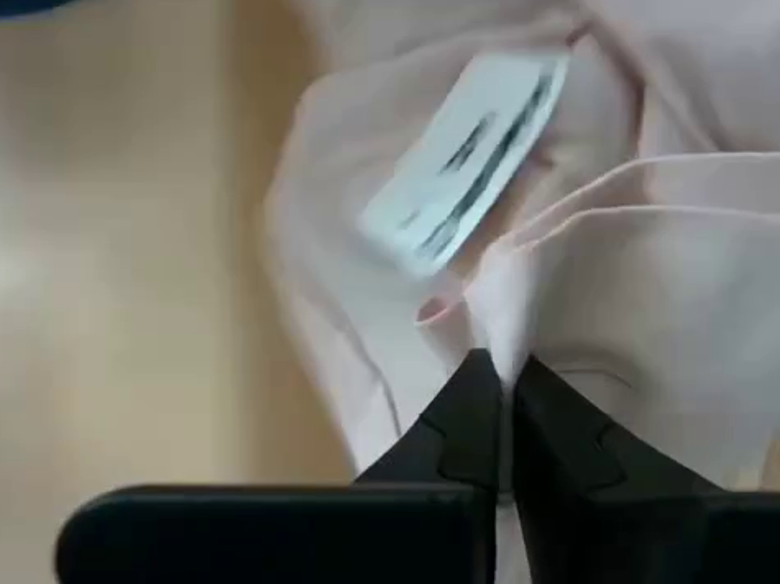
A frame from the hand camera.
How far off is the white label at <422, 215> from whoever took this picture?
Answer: 0.146 m from the camera.
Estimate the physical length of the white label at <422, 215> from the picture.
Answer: I'd say 0.066 m.
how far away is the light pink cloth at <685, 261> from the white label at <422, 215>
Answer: Estimated: 0.068 m.
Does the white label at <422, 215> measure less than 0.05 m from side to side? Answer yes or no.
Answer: yes
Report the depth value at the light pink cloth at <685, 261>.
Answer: Maybe 0.127 m.
